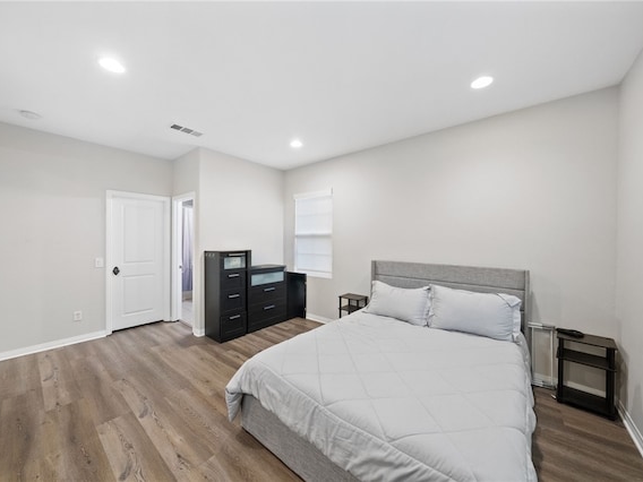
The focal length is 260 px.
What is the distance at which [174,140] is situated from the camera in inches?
138

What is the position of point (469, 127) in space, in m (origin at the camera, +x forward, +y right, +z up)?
(2.98, 1.69, 1.31)

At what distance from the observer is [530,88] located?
7.60 feet

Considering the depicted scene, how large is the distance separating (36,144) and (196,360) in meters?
3.39

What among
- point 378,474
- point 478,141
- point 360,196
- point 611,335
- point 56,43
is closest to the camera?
point 378,474

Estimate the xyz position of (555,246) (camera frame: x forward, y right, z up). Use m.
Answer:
(2.50, 2.23, -0.05)

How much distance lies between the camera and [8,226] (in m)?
2.96

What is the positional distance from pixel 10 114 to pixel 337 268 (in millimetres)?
4369

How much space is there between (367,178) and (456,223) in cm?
140

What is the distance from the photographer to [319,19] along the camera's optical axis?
158 cm

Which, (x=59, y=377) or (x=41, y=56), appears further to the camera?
(x=59, y=377)

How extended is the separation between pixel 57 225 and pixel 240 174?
98.2 inches

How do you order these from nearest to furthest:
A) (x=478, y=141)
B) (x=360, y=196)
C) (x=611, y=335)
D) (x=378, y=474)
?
(x=378, y=474), (x=611, y=335), (x=478, y=141), (x=360, y=196)

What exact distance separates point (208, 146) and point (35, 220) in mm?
2317

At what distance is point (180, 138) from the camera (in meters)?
3.43

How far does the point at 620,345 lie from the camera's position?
7.09ft

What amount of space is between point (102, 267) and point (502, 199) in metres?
5.25

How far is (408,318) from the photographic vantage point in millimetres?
2734

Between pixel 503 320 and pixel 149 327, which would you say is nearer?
pixel 503 320

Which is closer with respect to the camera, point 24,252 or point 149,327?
point 24,252

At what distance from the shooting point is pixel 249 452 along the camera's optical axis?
5.62 ft

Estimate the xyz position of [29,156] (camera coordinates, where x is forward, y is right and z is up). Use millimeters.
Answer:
(3102, -3635, 1053)

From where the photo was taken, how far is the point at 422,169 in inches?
130
